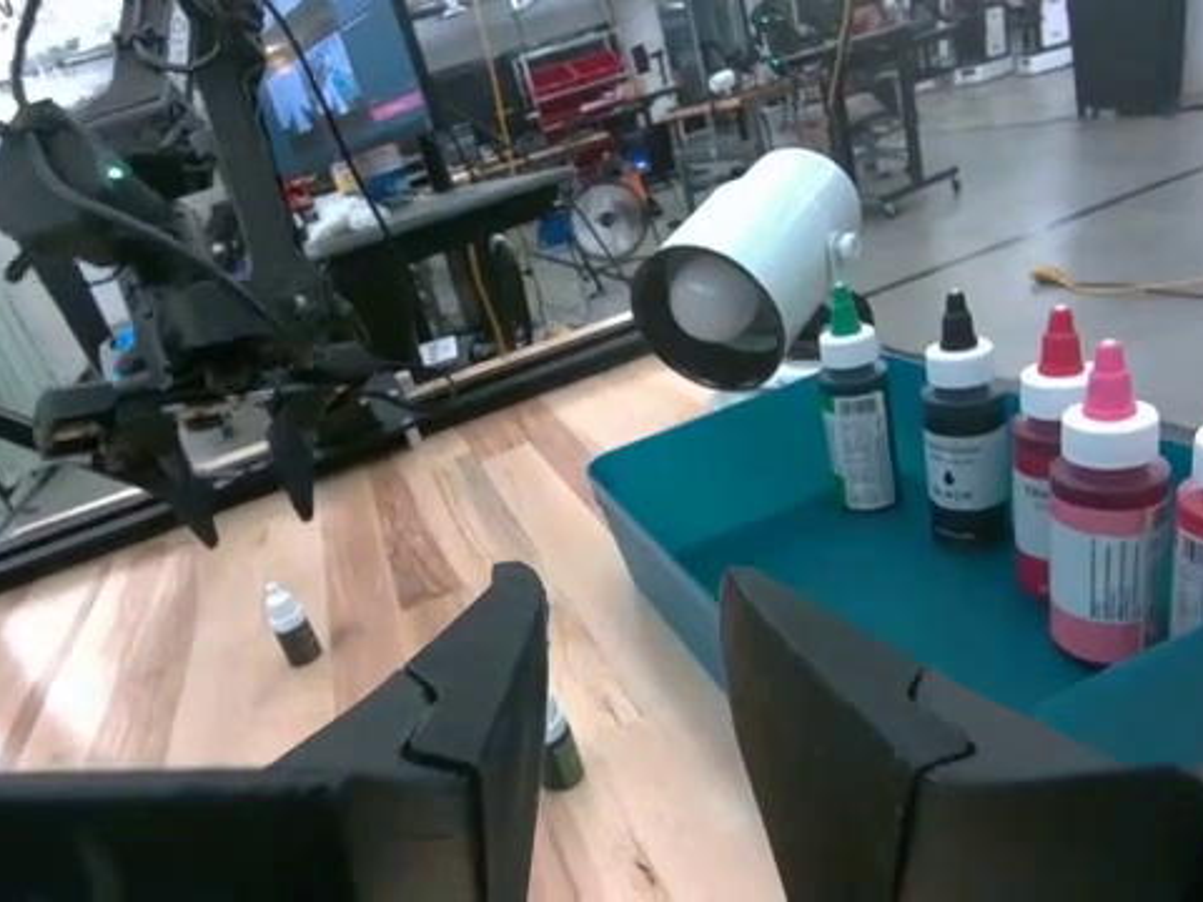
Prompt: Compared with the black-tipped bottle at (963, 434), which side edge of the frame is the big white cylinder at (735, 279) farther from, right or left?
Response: right

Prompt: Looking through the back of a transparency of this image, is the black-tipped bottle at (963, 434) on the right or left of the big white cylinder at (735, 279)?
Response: left

